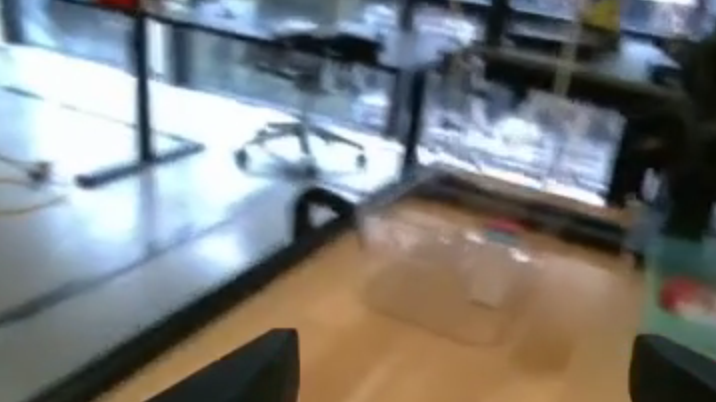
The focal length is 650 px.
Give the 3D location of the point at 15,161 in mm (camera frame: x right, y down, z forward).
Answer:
(-1593, -180, 3142)

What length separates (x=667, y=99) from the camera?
567 millimetres

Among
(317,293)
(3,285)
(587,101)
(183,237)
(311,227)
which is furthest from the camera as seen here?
(183,237)

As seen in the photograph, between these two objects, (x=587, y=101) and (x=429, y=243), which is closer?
(x=429, y=243)

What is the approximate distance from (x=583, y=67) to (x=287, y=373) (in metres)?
1.190

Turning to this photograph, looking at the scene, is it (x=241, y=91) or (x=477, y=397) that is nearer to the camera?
(x=477, y=397)

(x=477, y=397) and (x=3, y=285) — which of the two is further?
(x=3, y=285)

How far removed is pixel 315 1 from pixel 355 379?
2.847 meters

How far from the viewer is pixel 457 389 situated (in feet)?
1.684

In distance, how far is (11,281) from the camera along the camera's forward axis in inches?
86.32

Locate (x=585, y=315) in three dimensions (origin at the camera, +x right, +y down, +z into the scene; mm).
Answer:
(233, 117, 642)

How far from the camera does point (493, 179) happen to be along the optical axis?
0.948m

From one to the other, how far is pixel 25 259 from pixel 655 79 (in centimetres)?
210.8

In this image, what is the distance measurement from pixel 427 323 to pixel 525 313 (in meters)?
0.108

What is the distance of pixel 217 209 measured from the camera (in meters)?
2.890

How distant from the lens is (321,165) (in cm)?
353.3

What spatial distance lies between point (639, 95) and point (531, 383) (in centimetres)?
76.2

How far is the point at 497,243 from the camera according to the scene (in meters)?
0.632

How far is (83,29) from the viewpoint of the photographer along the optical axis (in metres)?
4.679

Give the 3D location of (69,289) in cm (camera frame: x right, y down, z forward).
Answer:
(-94.3, 29.3, 217.0)

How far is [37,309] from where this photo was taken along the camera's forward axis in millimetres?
2058

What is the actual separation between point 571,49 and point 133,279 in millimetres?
1677

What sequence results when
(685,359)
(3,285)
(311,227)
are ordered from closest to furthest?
(685,359)
(311,227)
(3,285)
